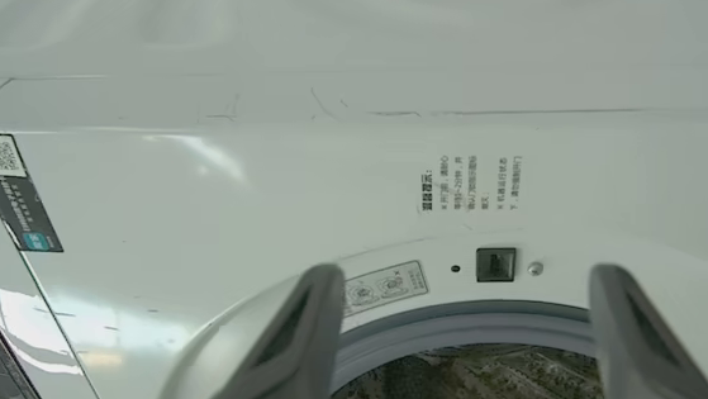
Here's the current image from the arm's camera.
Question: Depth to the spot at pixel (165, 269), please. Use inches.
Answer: 13.3 in

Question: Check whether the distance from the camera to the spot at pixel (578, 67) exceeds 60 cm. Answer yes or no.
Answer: no

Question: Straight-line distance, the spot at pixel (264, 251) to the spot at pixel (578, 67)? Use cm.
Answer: 18.3 cm

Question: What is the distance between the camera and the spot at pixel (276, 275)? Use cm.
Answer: 33.2 cm

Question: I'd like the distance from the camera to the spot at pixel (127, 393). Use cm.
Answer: 39.9 cm

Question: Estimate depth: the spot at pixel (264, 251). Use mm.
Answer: 324 mm

